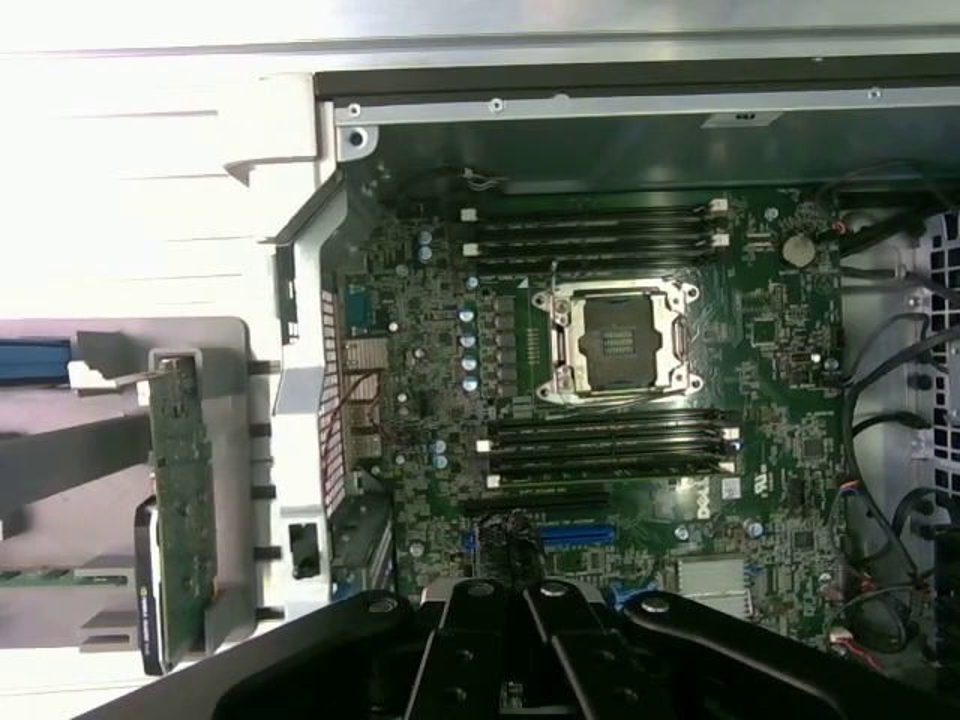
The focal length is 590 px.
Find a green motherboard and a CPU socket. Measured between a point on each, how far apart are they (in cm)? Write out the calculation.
Green motherboard: pixel (687, 486), depth ≈ 36.6 cm
CPU socket: pixel (618, 330), depth ≈ 35.8 cm
Offset across the image ≈ 10.6 cm
Depth offset = 36.6 − 35.8 = 0.8 cm
Distance = √(offset across the image² + depth offset²) = √(10.6² + 0.8²) = 10.6 cm
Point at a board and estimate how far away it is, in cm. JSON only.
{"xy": [765, 330], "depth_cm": 36.4}
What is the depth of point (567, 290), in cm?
35.7
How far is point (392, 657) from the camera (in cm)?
9.6
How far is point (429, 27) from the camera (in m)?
0.366
